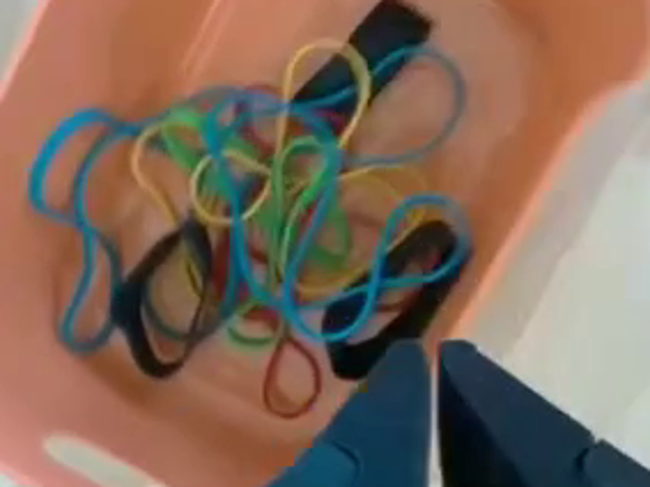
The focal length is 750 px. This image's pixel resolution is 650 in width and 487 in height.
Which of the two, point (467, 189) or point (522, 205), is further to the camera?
point (467, 189)

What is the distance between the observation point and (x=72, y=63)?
214mm

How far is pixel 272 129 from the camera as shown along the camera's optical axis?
256 millimetres

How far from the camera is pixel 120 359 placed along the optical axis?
27.1 centimetres

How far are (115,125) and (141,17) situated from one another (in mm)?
37

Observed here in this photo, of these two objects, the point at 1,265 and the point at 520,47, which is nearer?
the point at 1,265

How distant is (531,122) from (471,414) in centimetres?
19.0

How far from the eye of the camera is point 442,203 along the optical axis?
258mm

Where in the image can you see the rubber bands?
(251, 217)

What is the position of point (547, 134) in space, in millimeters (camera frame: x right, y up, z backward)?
(70, 34, -232)

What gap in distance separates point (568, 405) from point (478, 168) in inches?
3.57

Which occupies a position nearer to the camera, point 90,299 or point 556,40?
point 556,40

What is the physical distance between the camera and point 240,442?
0.875 ft

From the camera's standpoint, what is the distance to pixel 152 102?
25.8 centimetres

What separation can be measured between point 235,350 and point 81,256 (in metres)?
0.06

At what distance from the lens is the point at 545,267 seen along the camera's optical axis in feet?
0.86

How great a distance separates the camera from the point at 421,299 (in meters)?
0.26

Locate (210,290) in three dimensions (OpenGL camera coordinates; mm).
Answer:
(-41, -17, -265)
